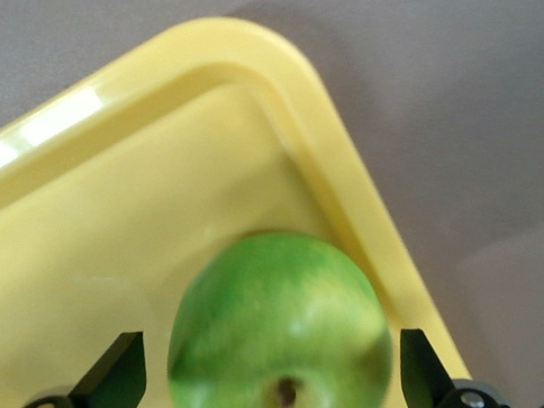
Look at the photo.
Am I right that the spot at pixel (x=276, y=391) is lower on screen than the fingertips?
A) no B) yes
B
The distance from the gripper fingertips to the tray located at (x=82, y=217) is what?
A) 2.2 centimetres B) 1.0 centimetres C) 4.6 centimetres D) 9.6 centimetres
D
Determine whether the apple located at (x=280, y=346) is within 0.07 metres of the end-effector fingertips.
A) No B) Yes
B
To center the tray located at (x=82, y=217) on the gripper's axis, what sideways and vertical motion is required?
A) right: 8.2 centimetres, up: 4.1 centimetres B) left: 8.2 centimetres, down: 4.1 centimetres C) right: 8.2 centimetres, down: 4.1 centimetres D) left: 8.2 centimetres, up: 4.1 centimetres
D
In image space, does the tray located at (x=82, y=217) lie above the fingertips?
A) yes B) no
A
